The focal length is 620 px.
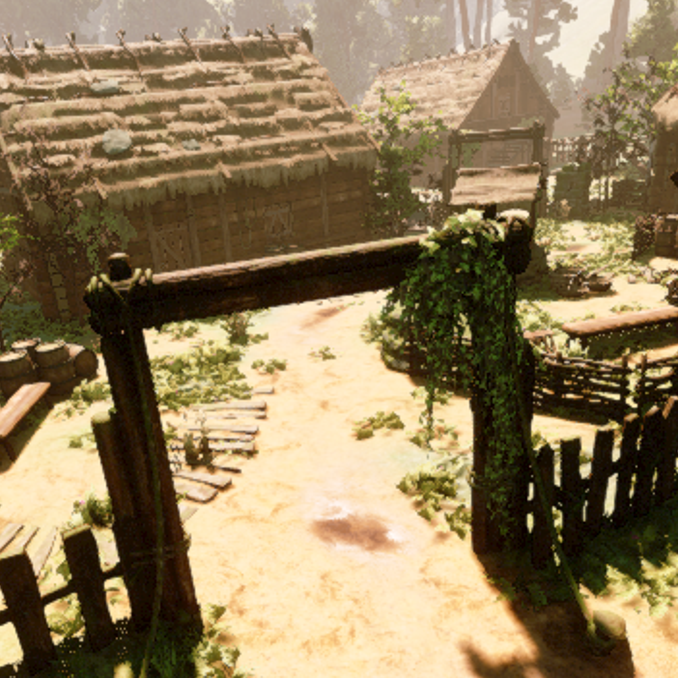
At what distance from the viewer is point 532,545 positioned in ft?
22.1

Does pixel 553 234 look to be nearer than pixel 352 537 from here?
No

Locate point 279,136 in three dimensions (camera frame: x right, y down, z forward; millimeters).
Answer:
(-2168, -6847, 21460)

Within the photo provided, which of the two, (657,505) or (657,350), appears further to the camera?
(657,350)

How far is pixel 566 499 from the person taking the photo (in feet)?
22.0

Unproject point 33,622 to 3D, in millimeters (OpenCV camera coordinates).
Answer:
(-2889, 2688, 5372)

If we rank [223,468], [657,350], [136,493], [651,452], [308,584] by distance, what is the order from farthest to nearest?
[657,350]
[223,468]
[651,452]
[308,584]
[136,493]

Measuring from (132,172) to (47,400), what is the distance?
367 inches

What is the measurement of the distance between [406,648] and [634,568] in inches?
102

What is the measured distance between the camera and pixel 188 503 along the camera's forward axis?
27.4 ft

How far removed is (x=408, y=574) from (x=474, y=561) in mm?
738

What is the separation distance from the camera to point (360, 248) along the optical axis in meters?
5.45

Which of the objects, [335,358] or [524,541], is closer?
[524,541]

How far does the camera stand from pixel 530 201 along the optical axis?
16.2 meters

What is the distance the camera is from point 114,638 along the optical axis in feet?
19.3

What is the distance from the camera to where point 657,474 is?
752 centimetres

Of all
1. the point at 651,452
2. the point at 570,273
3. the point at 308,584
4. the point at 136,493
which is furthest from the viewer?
the point at 570,273

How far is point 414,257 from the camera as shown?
558cm

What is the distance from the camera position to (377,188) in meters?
22.1

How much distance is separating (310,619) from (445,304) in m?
3.47

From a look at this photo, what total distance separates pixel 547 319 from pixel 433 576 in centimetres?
878

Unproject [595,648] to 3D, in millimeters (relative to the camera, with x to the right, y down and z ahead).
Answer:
(2210, 2719, 5553)

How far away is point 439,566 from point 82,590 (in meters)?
3.81
